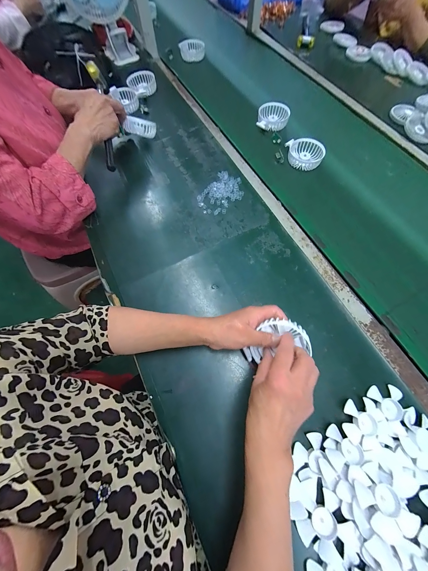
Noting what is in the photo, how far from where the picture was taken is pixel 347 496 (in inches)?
11.46

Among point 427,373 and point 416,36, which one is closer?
point 427,373

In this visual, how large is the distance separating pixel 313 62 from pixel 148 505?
135.3 cm

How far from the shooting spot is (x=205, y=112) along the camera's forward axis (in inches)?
24.67

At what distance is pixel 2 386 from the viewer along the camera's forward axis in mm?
200

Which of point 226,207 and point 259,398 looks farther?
point 226,207

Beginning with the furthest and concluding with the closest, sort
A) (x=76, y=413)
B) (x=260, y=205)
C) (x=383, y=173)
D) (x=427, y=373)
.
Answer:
(x=383, y=173)
(x=260, y=205)
(x=427, y=373)
(x=76, y=413)

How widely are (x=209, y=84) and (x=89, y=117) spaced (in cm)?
70.8

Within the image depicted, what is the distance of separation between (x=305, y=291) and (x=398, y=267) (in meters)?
0.206

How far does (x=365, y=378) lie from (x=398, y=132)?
67.5 cm

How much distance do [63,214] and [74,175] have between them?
83 millimetres

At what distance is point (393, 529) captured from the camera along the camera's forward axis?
0.260 metres

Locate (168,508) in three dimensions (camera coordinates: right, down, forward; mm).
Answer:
(-48, 233, 220)

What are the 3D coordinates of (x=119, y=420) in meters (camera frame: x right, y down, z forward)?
(-0.116, 0.166, 0.258)

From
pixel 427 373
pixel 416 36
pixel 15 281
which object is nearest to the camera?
pixel 427 373

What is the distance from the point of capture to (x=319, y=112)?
733mm

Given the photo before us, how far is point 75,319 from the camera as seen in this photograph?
0.338m

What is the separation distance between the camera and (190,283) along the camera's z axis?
17.18 inches

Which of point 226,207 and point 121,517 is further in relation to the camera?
point 226,207

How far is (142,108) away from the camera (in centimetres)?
63.0

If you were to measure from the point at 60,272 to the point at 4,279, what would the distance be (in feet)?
3.199

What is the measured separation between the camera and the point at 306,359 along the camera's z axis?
0.290 meters

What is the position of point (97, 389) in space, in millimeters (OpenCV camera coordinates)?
(-153, 136, 275)
